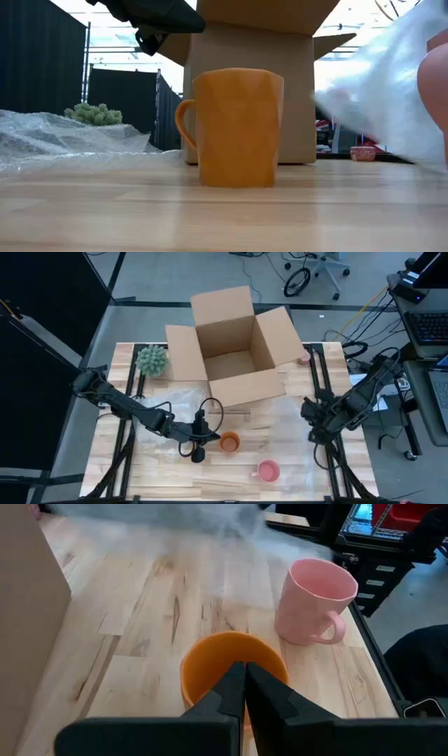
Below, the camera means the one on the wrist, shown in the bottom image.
1. Am I, at my fingertips, closer than 40 cm to the pink mug at (311, 603)? True or false?
True
